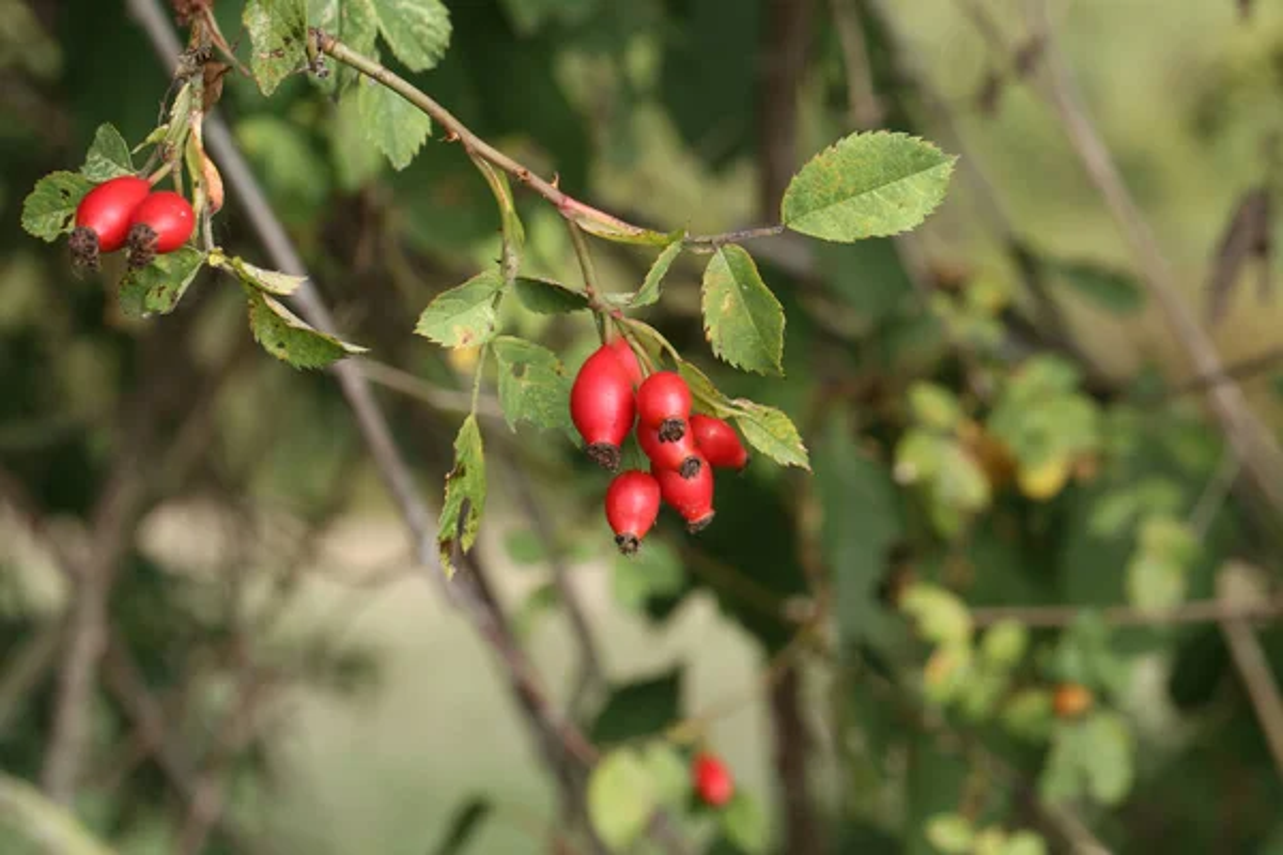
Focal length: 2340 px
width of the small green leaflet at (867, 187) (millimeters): 17
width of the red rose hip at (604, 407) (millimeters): 10
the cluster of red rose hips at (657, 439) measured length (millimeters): 33
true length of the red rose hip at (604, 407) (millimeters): 19
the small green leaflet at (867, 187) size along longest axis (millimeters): 30
